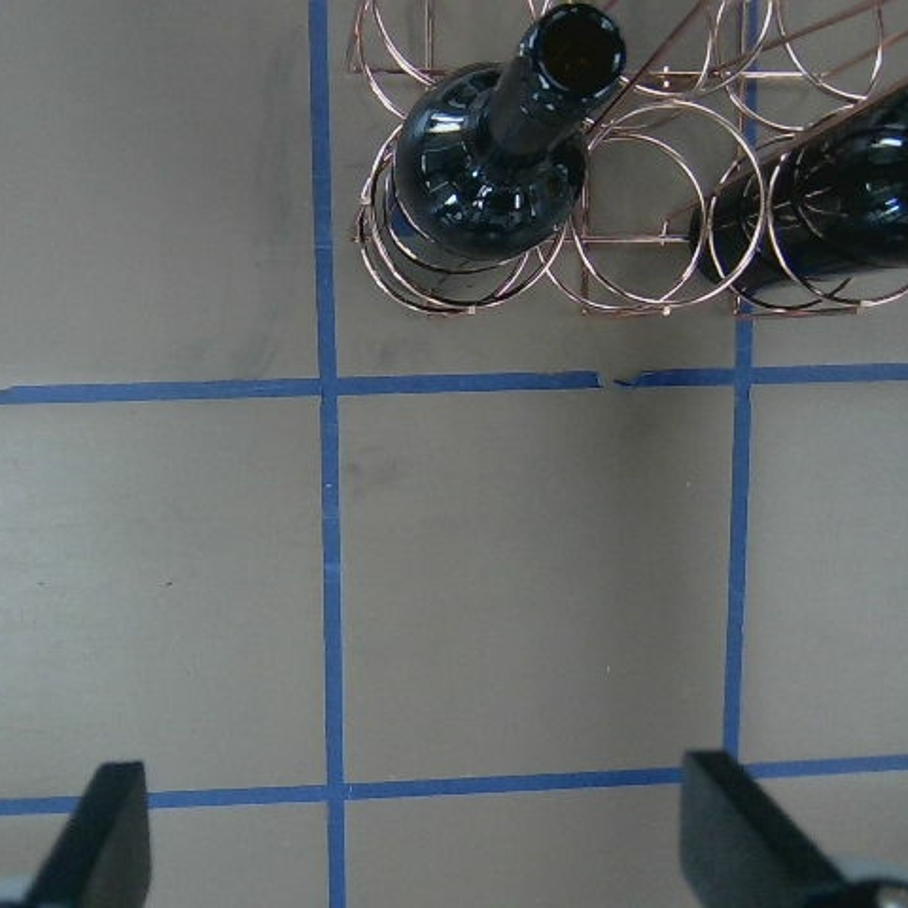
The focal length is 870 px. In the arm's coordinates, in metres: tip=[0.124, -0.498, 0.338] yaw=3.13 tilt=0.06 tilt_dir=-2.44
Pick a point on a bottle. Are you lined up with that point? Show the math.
Bottle: at (487, 171)
Where the gripper would land: (341, 523)
Error right in the image ≈ 0.044 m
Error up in the image ≈ 0.147 m
Image right, in the arm's axes = (cos(yaw), sin(yaw)) = (cos(3.13), sin(3.13)) = (-1.000, 0.012)
Image up, in the arm's axes = (-sin(yaw), cos(yaw)) = (-0.012, -1.000)
Move = error right * image right + error up * image up = 0.044 * (-1.000, 0.012) + 0.147 * (-0.012, -1.000) = (-0.046, -0.146) m
Target = tip + move = (0.124, -0.498) + (-0.046, -0.146) = (0.078, -0.644) m
Length of the move = sqrt((-0.046)^2 + (-0.146)^2) = 0.153 m
Lined up (within 0.02 m)? 0.153 >= 0.02, so no
